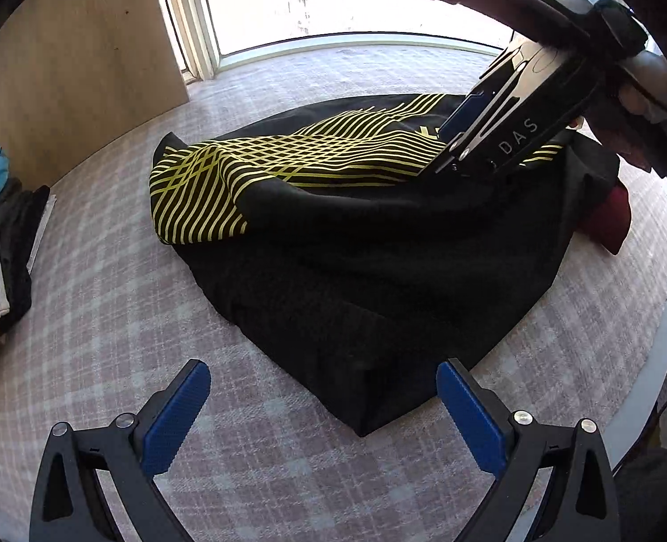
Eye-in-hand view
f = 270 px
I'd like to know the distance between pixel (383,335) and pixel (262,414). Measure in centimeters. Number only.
8.1
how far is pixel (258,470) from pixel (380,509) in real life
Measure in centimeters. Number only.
7.1
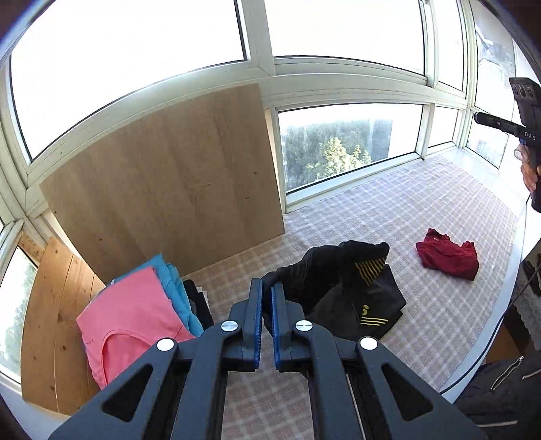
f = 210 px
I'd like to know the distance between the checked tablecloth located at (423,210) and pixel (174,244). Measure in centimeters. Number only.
78.5
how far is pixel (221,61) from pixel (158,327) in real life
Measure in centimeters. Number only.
53.7
